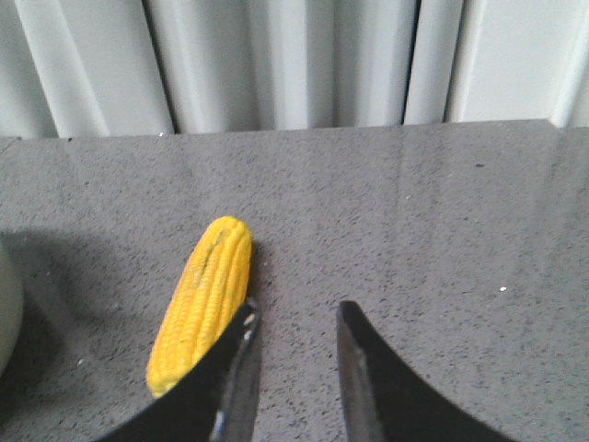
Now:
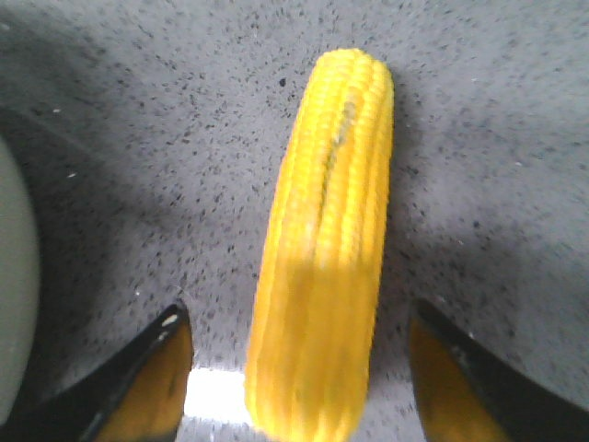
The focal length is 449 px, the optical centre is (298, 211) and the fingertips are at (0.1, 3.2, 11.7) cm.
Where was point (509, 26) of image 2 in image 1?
[317, 222]
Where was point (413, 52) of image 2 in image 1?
[267, 234]
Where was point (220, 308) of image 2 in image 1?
[138, 365]
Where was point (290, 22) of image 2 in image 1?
[200, 227]
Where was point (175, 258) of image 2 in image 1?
[110, 340]
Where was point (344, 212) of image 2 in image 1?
[217, 269]
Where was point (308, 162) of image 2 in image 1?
[199, 253]
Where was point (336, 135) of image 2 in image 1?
[215, 241]
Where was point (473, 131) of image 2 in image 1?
[301, 263]
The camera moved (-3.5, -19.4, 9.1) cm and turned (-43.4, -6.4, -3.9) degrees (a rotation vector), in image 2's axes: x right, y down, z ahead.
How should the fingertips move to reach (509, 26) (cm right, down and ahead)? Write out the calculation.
In image 1: (317, 222)
Lens distortion: small
Without the rotation = (317, 222) rotated by (43.4, 6.4, 3.9) degrees = (400, -192)
Parallax in y = -192 - 26 = -218 px
Pixels from centre = -192 - 211 = -403 px
Depth = (focal length * move down - pixels from centre * move ahead) / parallax = (449 * (-19.4) - (-403) * 9.1) / (-218) = (-8710.6 - (-3667.3)) / (-218) = -5043.3 / (-218) = 23.1 cm
Right of the camera ≈ 10.7 cm
Down from the camera ≈ -9.4 cm
From the fingertips = (right, down, depth) - fingertips = (10.7, -9.4, 23.1) - (0.1, 3.2, 11.7) = (10.6, -12.6, 11.4) cm
Between the fingers? no
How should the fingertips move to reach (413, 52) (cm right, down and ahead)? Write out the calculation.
In image 1: (267, 234)
Lens distortion: small
Without the rotation = (267, 234) rotated by (43.4, 6.4, 3.9) degrees = (331, -173)
Parallax in y = -173 - 52 = -225 px
Pixels from centre = -173 - 211 = -384 px
Depth = (focal length * move down - pixels from centre * move ahead) / parallax = (449 * (-19.4) - (-384) * 9.1) / (-225) = (-8710.6 - (-3494.4)) / (-225) = -5216.2 / (-225) = 23.2 cm
Right of the camera = (x - centre x) * depth / focal length = (413 - 298) * 23.2 / 449 = 5.9 cm
Down from the camera = (y - centre y) * depth / focal length = (52 - 211) * 23.2 / 449 = -8.2 cm
From the fingertips = (right, down, depth) - fingertips = (5.9, -8.2, 23.2) - (0.1, 3.2, 11.7) = (5.8, -11.4, 11.5) cm
Between the fingers? no
